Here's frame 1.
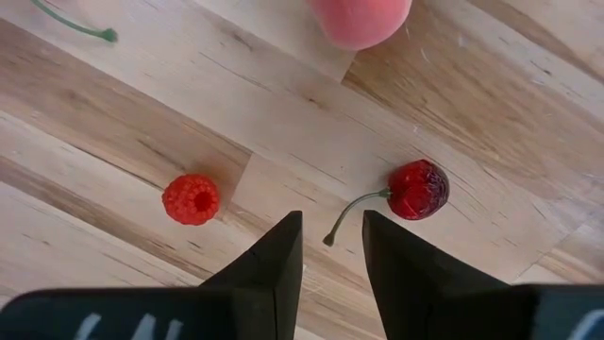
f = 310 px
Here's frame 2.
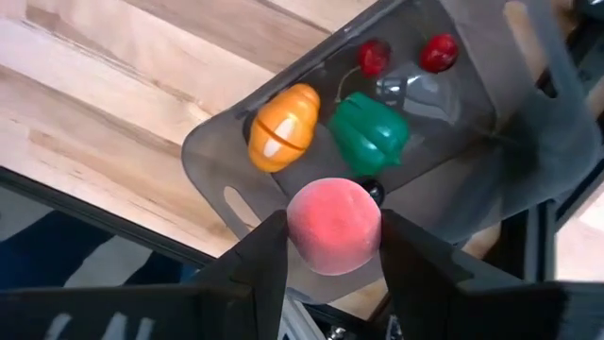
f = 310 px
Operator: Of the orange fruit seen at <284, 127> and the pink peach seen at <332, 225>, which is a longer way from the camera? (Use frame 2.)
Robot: The orange fruit
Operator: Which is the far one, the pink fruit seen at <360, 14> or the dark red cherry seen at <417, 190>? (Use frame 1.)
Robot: The dark red cherry
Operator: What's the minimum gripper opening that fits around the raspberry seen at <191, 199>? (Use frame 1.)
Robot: Approximately 0.025 metres
